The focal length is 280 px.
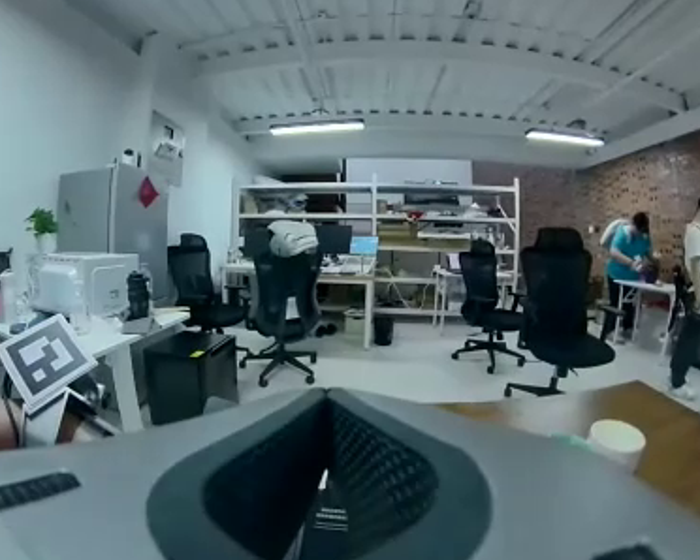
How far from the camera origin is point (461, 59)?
1.882m

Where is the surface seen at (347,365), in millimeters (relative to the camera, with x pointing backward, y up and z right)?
(-2302, -704, -17)

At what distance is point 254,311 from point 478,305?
69.72 inches

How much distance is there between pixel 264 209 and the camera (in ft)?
12.758

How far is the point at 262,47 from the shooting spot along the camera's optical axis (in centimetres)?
194.9

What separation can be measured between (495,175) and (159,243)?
5372mm

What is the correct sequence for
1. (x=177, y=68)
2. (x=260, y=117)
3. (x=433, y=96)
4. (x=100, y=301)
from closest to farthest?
(x=100, y=301)
(x=177, y=68)
(x=433, y=96)
(x=260, y=117)

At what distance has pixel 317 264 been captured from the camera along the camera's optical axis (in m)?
1.978

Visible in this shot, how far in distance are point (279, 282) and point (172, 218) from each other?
119.2 centimetres

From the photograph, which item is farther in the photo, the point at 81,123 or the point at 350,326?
the point at 350,326

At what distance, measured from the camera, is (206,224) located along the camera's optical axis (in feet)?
9.591

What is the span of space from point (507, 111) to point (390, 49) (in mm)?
1992

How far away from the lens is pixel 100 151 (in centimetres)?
140.8

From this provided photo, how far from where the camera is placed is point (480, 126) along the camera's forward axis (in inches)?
129.27

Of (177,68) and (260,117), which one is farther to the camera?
(260,117)

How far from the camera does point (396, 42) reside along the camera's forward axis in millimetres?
1887

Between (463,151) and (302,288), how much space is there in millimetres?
3149

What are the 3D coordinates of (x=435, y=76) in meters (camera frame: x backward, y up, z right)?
(-2.435, 2.050, 0.918)

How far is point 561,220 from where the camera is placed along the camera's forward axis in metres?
3.990

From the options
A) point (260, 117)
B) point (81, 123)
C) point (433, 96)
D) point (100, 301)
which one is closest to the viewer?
point (100, 301)

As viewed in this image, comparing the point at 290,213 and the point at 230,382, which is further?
the point at 290,213

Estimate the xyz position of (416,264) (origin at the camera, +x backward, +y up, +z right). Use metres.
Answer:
(-4.233, 0.233, 1.006)

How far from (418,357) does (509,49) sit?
280.0 cm
